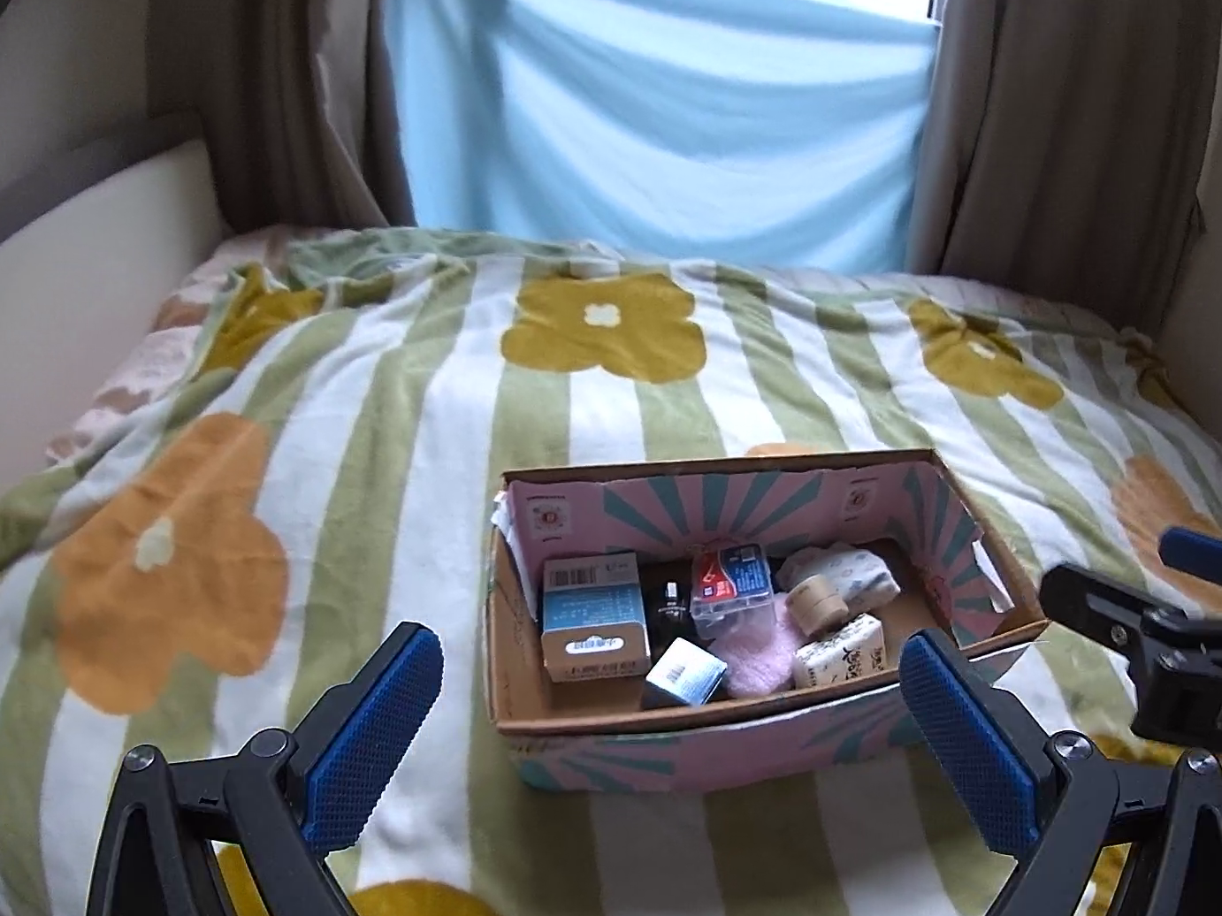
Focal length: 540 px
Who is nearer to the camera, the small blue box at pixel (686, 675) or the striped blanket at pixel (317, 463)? The small blue box is closest.
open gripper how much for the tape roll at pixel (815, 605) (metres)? 0.037m, roughly.
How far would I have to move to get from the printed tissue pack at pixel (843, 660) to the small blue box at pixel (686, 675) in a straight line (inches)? approx 4.2in
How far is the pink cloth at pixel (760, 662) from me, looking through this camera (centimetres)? It's about 33.9cm away.
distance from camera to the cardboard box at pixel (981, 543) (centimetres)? Roughly 33.1cm from the viewpoint.
